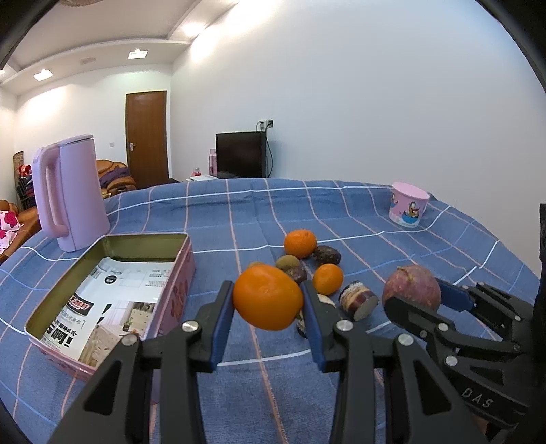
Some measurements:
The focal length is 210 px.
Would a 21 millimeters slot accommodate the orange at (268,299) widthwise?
no

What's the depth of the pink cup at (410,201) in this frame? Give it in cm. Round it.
Roughly 39 centimeters.

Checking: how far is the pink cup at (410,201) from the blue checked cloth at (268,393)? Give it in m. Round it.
It comes to 0.46 meters.

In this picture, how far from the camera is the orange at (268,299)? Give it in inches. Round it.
About 4 inches.

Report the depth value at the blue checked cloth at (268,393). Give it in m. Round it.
About 0.12 meters from the camera.

